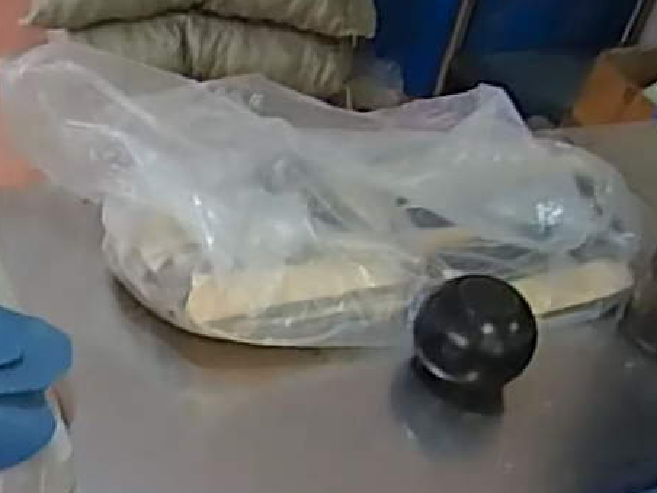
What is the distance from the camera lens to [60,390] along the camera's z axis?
57.8 centimetres

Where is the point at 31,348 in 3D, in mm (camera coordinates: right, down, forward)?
(-185, 62, 541)

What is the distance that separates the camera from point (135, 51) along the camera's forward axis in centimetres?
267.7

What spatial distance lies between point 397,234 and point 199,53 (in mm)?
2058

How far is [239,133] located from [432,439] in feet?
1.00

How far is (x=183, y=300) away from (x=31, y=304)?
0.738 ft

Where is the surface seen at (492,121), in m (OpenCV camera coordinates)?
(0.139, -0.110, 0.875)

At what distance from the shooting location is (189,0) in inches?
103.69

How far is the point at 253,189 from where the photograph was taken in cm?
72.4

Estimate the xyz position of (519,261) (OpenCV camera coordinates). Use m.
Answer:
(0.152, 0.014, 0.803)

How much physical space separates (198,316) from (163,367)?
0.226 feet

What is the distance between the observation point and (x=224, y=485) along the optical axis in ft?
2.19

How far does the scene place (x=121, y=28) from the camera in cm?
264.9

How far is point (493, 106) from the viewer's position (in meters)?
0.89

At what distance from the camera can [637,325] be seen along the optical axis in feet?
2.61

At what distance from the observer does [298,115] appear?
89.8 cm

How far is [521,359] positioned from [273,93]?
0.37 metres

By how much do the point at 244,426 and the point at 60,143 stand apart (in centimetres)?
26.5

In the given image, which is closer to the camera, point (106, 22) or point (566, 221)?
point (566, 221)
